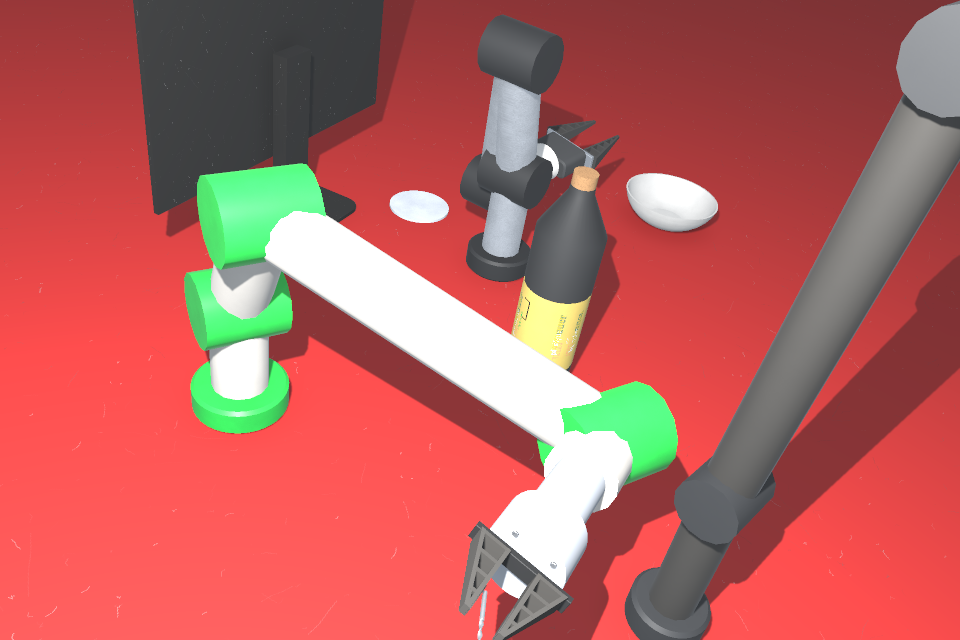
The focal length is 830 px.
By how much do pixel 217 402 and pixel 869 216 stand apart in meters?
0.714

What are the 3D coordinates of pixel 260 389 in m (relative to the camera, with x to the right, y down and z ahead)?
(-0.258, 0.082, 0.972)

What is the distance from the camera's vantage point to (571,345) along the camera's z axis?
106.2 cm

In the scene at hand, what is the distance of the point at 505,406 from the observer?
28.96 inches

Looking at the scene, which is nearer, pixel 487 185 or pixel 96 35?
pixel 487 185

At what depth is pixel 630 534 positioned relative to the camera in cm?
93.8

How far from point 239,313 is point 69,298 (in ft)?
1.265

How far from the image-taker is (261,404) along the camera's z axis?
963 millimetres

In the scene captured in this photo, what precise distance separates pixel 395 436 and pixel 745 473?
453mm

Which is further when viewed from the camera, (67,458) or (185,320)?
(185,320)

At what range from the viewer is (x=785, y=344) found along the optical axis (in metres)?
0.618

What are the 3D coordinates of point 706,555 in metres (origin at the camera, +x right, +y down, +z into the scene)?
(0.207, 0.215, 0.754)

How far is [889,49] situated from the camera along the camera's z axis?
2.728 metres

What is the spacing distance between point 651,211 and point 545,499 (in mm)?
943

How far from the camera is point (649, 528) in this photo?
0.949 meters

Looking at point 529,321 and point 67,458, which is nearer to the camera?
point 67,458

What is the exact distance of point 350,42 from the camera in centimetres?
133.2
